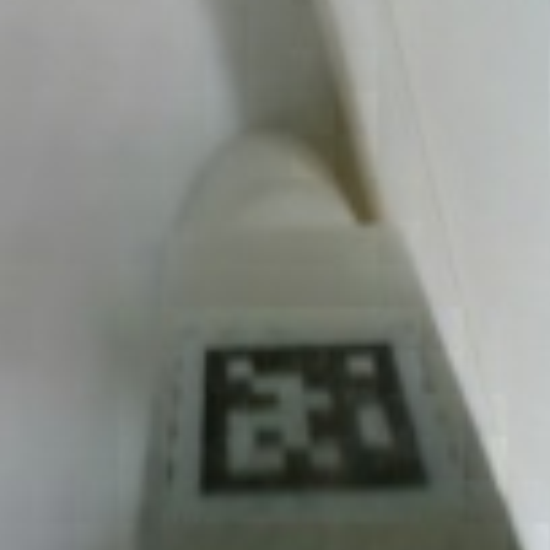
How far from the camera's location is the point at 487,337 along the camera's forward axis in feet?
0.404

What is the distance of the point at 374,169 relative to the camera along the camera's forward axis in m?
0.118

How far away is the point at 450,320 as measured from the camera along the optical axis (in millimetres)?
122

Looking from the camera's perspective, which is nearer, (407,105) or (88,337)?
(407,105)

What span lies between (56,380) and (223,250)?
0.046 m

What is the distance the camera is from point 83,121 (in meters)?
0.137

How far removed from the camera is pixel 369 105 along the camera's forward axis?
11.6cm

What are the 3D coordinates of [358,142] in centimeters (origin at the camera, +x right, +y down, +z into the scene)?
(1.2, -1.0, 12.1)

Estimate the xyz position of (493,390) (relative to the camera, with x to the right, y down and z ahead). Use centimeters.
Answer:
(3.2, 1.0, 12.5)

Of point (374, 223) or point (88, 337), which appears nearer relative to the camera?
point (374, 223)

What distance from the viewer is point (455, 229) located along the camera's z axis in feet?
0.395

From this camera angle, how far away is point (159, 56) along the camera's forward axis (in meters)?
0.137

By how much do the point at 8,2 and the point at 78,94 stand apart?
0.013m

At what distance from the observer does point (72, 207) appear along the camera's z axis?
0.456 feet

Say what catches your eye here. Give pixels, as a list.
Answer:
- leg (304, 493)

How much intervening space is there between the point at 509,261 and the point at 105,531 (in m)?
0.073
